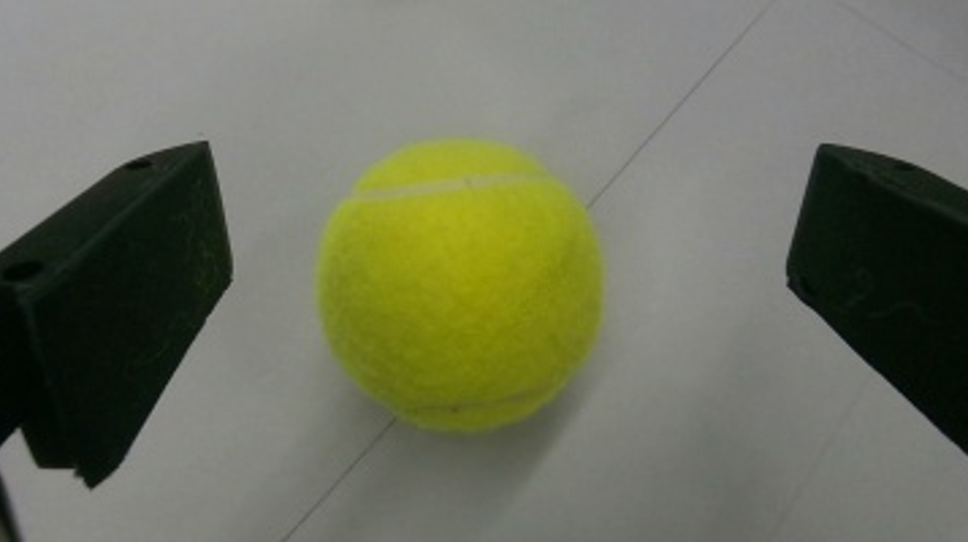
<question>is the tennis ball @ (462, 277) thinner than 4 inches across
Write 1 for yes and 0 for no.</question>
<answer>1</answer>
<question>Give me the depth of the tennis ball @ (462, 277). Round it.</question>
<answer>11 centimetres</answer>
